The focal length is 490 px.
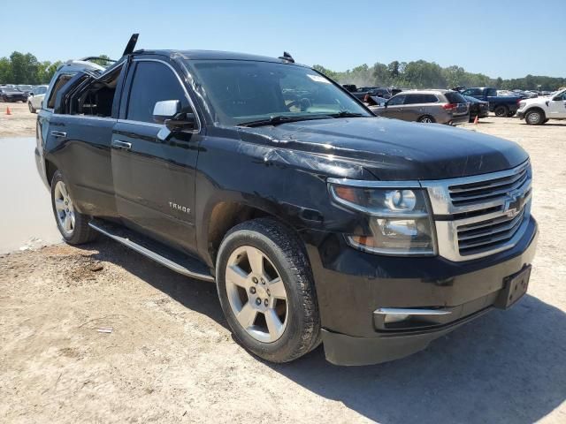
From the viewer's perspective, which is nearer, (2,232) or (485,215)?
(485,215)

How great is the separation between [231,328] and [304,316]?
30.6 inches

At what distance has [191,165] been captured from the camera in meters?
3.37

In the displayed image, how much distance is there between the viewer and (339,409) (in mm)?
2672

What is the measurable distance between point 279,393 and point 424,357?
3.33 feet

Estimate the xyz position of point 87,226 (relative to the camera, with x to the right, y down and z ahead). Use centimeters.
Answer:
(-208, 16, 520)

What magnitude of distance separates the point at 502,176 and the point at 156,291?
9.60 ft

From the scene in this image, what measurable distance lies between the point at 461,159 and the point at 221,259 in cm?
160

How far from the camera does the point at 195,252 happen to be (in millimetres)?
3576

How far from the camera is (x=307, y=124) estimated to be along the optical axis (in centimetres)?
332

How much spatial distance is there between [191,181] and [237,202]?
0.50m

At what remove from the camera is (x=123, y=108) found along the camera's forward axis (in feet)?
14.0

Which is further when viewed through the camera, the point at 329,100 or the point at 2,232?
the point at 2,232

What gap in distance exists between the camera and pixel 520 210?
9.61 ft

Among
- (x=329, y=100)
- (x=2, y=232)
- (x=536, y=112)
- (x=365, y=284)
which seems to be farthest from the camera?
(x=536, y=112)

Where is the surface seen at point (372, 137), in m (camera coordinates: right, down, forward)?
(0.53, -0.44, 2.88)

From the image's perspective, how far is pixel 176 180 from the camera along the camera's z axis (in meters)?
3.53

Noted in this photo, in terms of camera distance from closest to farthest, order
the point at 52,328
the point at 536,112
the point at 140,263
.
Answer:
1. the point at 52,328
2. the point at 140,263
3. the point at 536,112

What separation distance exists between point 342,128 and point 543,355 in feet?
6.46

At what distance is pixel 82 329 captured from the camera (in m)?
3.55

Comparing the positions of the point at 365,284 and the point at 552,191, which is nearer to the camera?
the point at 365,284

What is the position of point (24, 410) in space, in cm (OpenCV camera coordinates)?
(-140, 108, 265)

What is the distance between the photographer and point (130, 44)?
14.7ft
